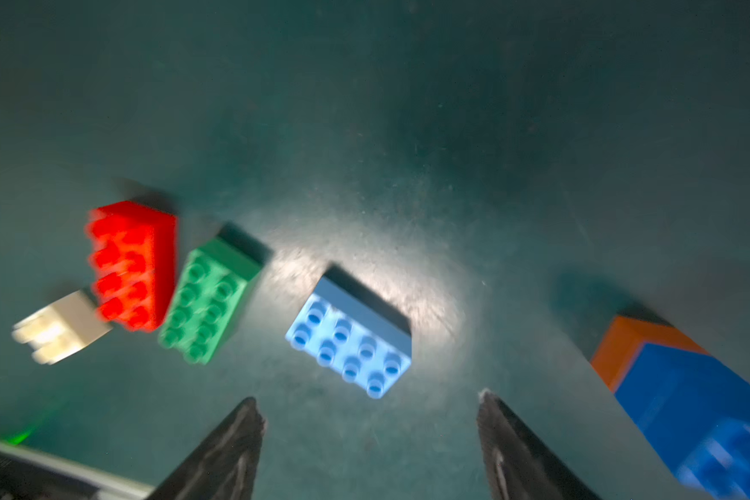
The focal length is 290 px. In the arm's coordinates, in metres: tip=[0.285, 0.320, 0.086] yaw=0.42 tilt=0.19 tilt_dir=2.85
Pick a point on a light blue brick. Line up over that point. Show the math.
Light blue brick: at (352, 340)
Spot straight below the gripper: (378, 299)
Error right in the image ≈ -0.012 m
Error up in the image ≈ -0.012 m
Image right, in the arm's axes = (cos(yaw), sin(yaw)) = (cos(0.42), sin(0.42)) = (0.913, 0.408)
Image up, in the arm's axes = (-sin(yaw), cos(yaw)) = (-0.408, 0.913)
Move = error right × image right + error up × image up = -0.012 × (0.913, 0.408) + (-0.012) × (-0.408, 0.913) = (-0.006, -0.016) m
New position = tip + move = (0.285, 0.320) + (-0.006, -0.016) = (0.279, 0.304) m
Distance to move = √((-0.006)² + (-0.016)²) = 0.017 m
Lined up before the move (within 0.02 m)? 0.017 < 0.02, so yes
